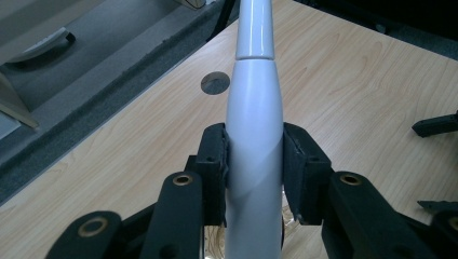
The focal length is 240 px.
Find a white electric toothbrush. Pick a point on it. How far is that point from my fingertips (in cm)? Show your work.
Where the fingertips would meet: pixel (249, 145), depth ≈ 11.4 cm
White electric toothbrush: pixel (255, 107), depth ≈ 8.9 cm
Ahead = object depth - fingertip depth = 8.9 - 11.4 = -2.5 cm
Right of the fingertips ≈ 0.0 cm
Down from the fingertips ≈ -1.6 cm
Total distance = √(ahead² + right² + down²) = √((-2.5)² + 0.0² + (-1.6)²) = 3.0 cm
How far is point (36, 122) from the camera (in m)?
1.23
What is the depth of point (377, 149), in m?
0.29
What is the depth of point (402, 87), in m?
0.33
